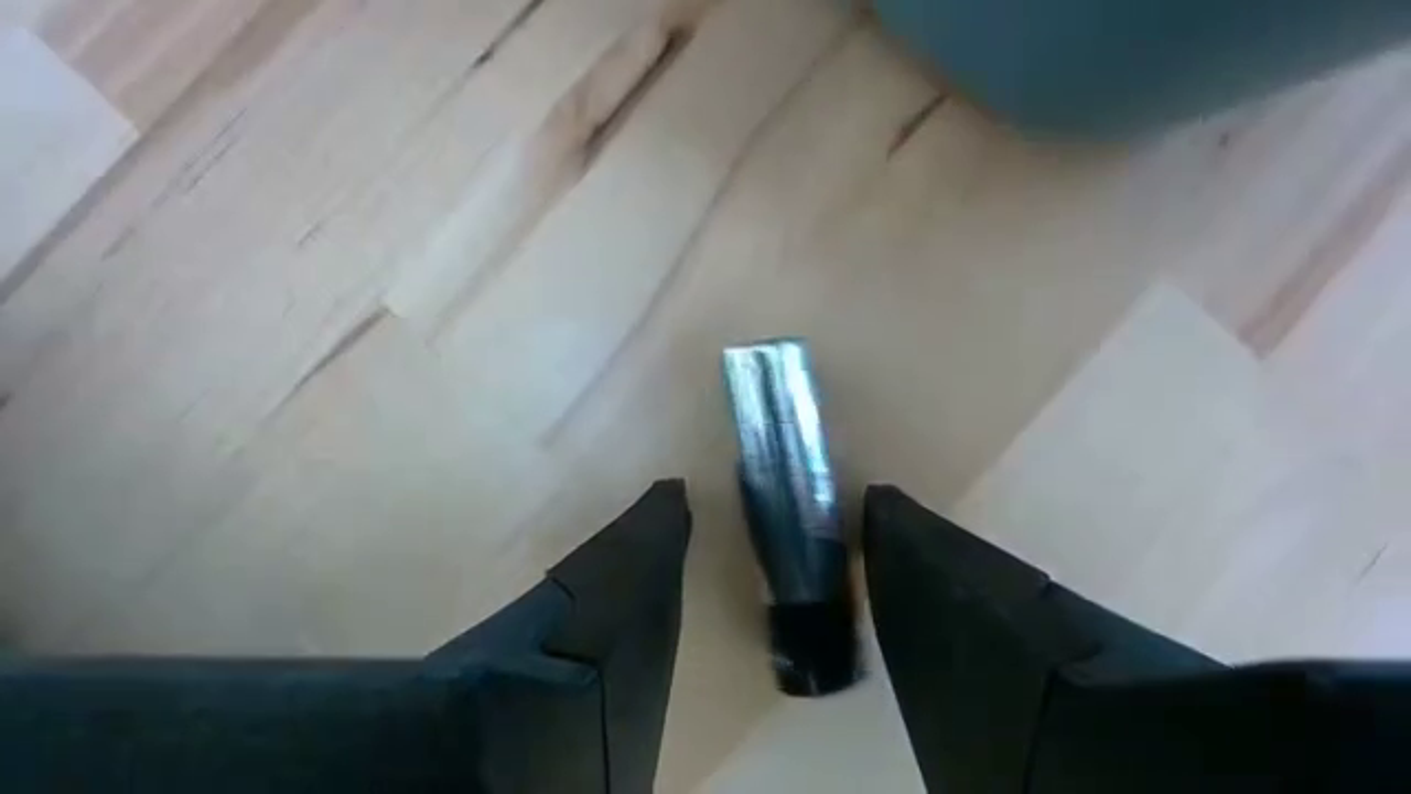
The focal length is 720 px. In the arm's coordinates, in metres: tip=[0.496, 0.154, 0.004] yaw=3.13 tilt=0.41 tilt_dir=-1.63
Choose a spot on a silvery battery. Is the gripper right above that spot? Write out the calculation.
Silvery battery: pixel (777, 497)
Going straight down, the gripper lands at: (778, 528)
Offset right in the picture ≈ -0.002 m
Offset up in the picture ≈ 0.006 m
Picture right, in the arm's axes = (cos(yaw), sin(yaw)) = (cos(3.13), sin(3.13)) = (-1.000, 0.012)
Picture up, in the arm's axes = (-sin(yaw), cos(yaw)) = (-0.012, -1.000)
Move = offset right × picture right + offset up × picture up = -0.002 × (-1.000, 0.012) + 0.006 × (-0.012, -1.000) = (0.002, -0.006) m
Target = tip + move = (0.496, 0.154) + (0.002, -0.006) = (0.498, 0.148) m
Length of the move = √(0.002² + (-0.006)²) = 0.006 m
Lined up (within 0.02 m)? 0.006 < 0.02, so yes
